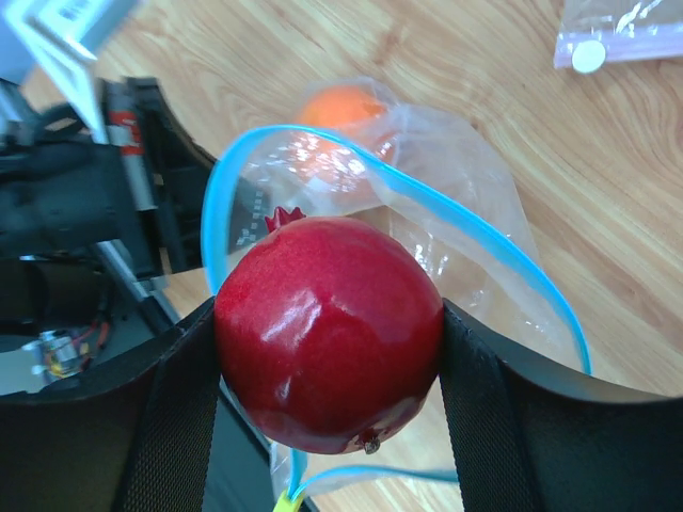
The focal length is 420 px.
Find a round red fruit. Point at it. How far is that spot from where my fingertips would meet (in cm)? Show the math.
Where the fingertips would meet: at (333, 310), depth ≈ 14.9 cm
Round red fruit: at (329, 325), depth ≈ 10.5 cm
Ahead = object depth - fingertip depth = 10.5 - 14.9 = -4.4 cm
Right of the fingertips ≈ -0.1 cm
Down from the fingertips ≈ -0.2 cm
Straight-line distance = √(ahead² + right² + down²) = √((-4.4)² + (-0.1)² + (-0.2)²) = 4.4 cm
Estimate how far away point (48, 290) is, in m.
0.33
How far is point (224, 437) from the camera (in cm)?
34.1
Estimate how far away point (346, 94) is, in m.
0.26
